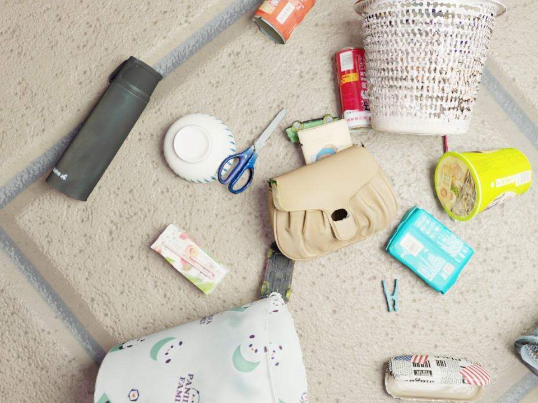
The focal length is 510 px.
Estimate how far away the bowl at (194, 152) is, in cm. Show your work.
Edges: (162, 148), (235, 148)
Actual size across the line of sight ≈ 11.9 cm
Size in pixels = 235 - 162 = 73 px
Depth = focal length × actual size / size in pixels = 510 × 11.9 / 73 = 83.1 cm
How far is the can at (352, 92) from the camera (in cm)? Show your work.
Edges: (348, 47), (357, 128)
Actual size across the line of sight ≈ 13.4 cm
Size in pixels = √((357 - 348)² + (128 - 47)²) = 81 px
Depth = focal length × actual size / size in pixels = 510 × 13.4 / 81 = 84.4 cm
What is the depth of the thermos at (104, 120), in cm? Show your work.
Edges: (144, 62), (63, 193)
Actual size across the line of sight ≈ 25.4 cm
Size in pixels = √((144 - 63)² + (193 - 62)²) = 154 px
Depth = focal length × actual size / size in pixels = 510 × 25.4 / 154 = 84.1 cm
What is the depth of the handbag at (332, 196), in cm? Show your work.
Edges: (271, 229), (389, 181)
Actual size across the line of sight ≈ 19.9 cm
Size in pixels = √((389 - 271)² + (229 - 181)²) = 127 px
Depth = focal length × actual size / size in pixels = 510 × 19.9 / 127 = 79.9 cm
